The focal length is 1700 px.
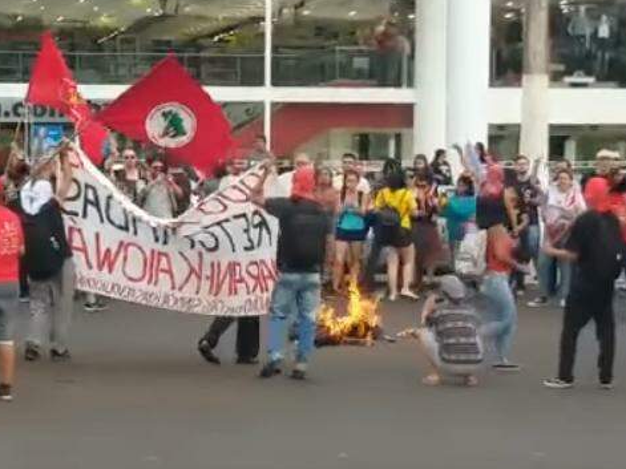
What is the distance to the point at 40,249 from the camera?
15559mm

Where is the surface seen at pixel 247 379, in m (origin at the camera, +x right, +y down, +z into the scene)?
(-0.56, 1.25, 14.62)

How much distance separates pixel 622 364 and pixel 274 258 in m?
3.57

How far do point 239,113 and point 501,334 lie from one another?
27326 millimetres

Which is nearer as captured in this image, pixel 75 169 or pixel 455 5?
pixel 75 169

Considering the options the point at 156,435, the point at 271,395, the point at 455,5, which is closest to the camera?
the point at 156,435

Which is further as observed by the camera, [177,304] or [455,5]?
[455,5]

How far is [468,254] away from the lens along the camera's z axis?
16.0 m

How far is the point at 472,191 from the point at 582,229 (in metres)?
8.76

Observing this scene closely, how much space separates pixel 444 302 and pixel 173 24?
29.5 metres

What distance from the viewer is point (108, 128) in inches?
667

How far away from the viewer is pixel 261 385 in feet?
46.6

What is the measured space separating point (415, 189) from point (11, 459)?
43.5ft

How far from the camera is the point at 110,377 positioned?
1459 centimetres

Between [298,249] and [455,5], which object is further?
[455,5]

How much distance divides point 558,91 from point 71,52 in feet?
40.8

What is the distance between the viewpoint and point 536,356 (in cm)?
1673

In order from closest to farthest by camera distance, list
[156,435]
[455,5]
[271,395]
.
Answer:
[156,435] < [271,395] < [455,5]

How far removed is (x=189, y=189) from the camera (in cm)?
2276

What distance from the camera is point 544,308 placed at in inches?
852

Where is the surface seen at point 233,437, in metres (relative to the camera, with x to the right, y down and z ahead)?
(-0.54, 1.38, 11.49)

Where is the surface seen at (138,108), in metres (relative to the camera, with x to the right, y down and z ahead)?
(-1.65, -1.20, 16.11)

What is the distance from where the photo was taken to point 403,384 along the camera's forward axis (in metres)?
14.5
